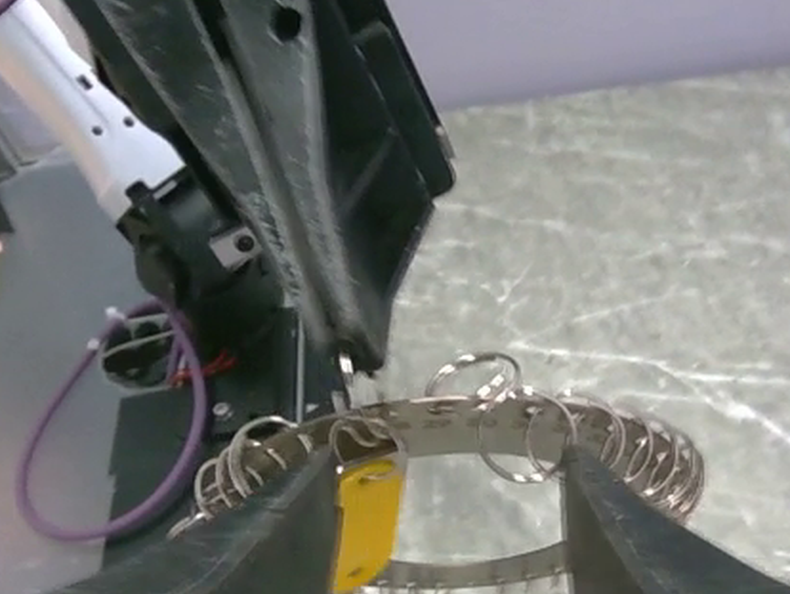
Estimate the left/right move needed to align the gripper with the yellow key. Something like 2.0 cm to the left.
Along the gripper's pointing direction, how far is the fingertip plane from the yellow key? Close to 1.3 cm.
